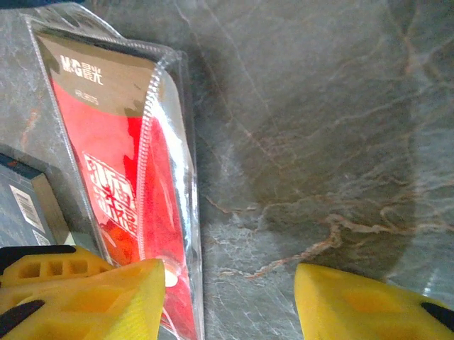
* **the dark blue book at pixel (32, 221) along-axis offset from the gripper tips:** 98 millimetres
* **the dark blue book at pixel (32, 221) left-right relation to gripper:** left
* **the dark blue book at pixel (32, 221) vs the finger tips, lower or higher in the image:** higher
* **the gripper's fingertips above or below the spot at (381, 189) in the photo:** below
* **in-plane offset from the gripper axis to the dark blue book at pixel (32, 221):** left 148 millimetres / down 53 millimetres
